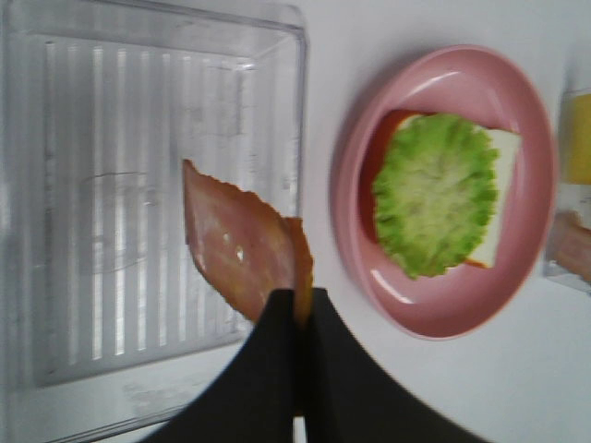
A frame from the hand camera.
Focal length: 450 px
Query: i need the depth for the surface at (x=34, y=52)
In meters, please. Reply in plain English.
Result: The depth of the surface at (x=34, y=52) is 0.22 meters.
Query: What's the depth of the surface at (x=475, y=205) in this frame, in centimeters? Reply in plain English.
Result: The surface at (x=475, y=205) is at a depth of 34 centimeters.
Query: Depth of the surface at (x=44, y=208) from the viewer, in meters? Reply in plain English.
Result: Measured from the camera, the surface at (x=44, y=208) is 0.23 meters away.
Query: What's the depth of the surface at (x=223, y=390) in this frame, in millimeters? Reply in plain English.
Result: The camera sees the surface at (x=223, y=390) at a depth of 73 millimeters.
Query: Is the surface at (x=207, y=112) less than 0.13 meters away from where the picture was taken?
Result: No
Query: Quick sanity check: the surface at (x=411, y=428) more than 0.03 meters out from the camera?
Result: Yes
